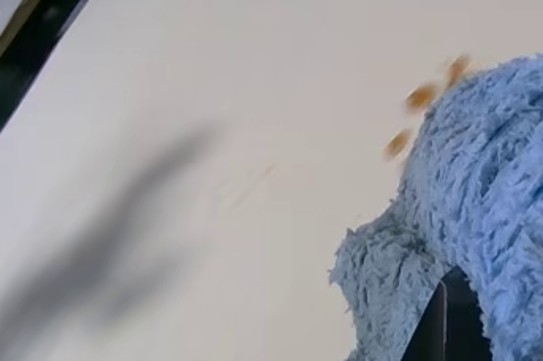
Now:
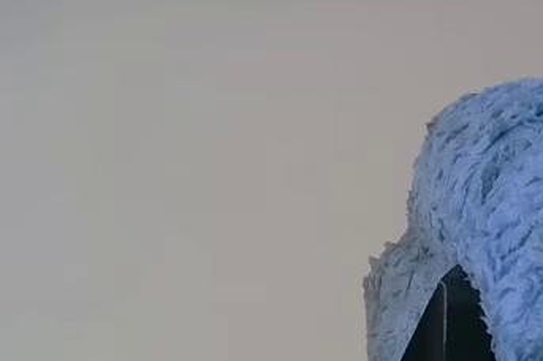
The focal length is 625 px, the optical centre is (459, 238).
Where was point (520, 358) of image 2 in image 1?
moved
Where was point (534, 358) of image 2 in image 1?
moved
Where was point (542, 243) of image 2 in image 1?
moved
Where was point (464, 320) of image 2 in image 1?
on the gripper
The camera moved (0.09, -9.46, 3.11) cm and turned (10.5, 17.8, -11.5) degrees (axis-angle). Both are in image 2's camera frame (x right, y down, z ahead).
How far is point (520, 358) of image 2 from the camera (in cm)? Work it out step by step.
Same point in image 1: it moved, so can't triangulate
Depth ≈ 8.5 cm
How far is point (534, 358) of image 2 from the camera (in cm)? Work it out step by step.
Same point in image 1: it moved, so can't triangulate
Depth ≈ 8.5 cm
